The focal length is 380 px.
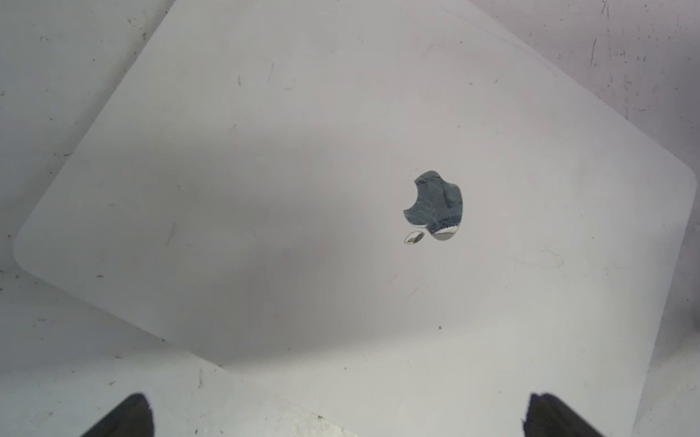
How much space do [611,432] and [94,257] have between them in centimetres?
26.6

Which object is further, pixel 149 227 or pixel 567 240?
pixel 567 240

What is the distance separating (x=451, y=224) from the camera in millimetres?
191

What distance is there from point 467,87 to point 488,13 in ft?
0.19

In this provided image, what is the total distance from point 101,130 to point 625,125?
278 mm

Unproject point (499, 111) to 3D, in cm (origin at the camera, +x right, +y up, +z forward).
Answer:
(8.1, 5.5, 20.4)

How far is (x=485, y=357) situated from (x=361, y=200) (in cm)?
9.6

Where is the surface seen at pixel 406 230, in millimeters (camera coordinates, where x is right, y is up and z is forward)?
(28, -5, 185)

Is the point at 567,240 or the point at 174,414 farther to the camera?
the point at 567,240

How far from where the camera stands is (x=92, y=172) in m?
0.15

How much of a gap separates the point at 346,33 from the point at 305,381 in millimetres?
157

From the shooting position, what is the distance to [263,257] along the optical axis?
169mm

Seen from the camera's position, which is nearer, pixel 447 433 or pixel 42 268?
pixel 42 268

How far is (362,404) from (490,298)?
8.0 centimetres

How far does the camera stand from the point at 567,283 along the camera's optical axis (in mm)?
206

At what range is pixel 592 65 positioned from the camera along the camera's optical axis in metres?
0.24

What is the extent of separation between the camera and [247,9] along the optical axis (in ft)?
0.57

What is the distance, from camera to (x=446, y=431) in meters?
0.18

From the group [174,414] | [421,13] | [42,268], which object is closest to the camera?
[42,268]

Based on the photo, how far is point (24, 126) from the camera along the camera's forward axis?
157 mm

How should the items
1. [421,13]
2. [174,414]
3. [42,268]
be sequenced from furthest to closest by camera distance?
1. [421,13]
2. [174,414]
3. [42,268]

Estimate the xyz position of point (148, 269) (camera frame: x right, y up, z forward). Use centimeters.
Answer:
(-8.3, -1.9, 15.5)

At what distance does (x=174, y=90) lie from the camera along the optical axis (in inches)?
6.46
